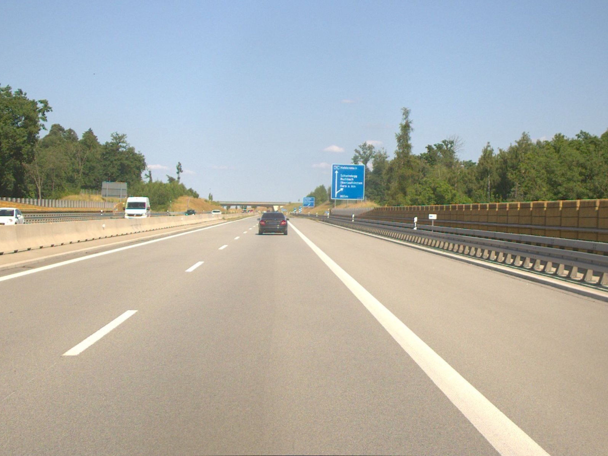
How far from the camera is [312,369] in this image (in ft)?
40.5

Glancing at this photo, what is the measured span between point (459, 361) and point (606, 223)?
18.6 m

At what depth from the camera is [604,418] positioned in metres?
9.61

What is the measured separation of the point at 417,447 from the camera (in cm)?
838

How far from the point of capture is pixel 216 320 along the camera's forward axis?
17525 millimetres

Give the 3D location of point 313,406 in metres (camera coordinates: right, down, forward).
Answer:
(0.07, 1.37, 10.08)

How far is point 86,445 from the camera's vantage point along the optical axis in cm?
846

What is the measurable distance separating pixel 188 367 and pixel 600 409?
4.13 meters

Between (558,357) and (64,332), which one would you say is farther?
(64,332)

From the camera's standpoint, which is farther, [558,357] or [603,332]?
[603,332]

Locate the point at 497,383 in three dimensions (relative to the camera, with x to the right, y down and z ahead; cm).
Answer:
(171, 136, 1149)

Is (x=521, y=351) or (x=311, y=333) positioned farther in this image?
(x=311, y=333)

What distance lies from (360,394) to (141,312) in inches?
330

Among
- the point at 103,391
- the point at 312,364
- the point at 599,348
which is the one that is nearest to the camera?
the point at 103,391

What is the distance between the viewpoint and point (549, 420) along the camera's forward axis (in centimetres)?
961

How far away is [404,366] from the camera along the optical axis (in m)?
12.7

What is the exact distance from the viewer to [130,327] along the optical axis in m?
16.4

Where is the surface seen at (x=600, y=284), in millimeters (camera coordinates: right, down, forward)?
(5709, 1087, 25058)

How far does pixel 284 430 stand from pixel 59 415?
176cm

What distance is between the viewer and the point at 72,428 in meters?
8.95

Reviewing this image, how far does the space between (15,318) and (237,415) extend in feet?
28.5

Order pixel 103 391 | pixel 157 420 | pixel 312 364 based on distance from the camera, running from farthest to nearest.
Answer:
pixel 312 364 > pixel 103 391 > pixel 157 420

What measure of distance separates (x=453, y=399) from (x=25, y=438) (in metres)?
3.58
